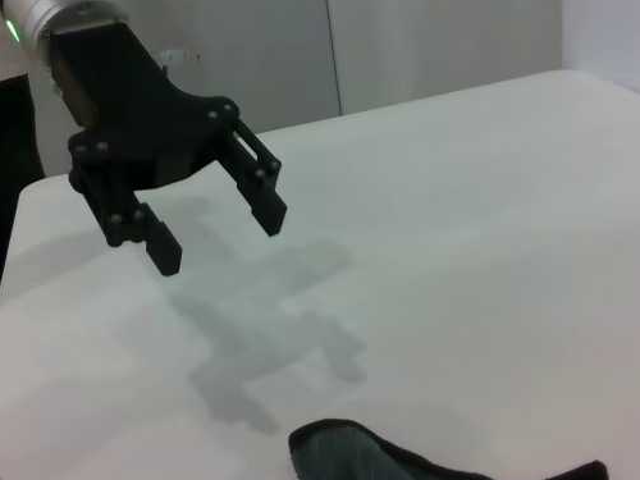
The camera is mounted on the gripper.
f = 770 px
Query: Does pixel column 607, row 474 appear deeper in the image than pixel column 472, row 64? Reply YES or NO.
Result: NO
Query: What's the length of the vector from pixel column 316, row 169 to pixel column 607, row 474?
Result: I get 15.5 in.
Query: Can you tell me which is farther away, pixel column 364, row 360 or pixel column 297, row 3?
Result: Looks like pixel column 297, row 3.
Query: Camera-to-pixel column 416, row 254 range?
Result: 20.9 in, roughly.
